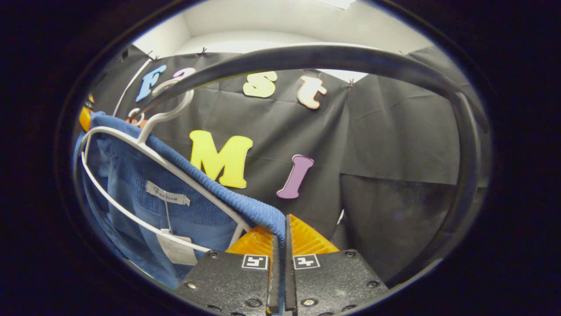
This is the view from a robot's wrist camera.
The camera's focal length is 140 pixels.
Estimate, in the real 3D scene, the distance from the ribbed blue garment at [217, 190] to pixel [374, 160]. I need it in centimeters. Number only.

68.0

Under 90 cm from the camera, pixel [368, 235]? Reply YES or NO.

YES

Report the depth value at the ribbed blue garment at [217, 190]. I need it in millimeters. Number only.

102

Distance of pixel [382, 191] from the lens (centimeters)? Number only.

48.1

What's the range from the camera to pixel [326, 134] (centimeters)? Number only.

79.7

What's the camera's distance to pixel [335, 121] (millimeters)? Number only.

817

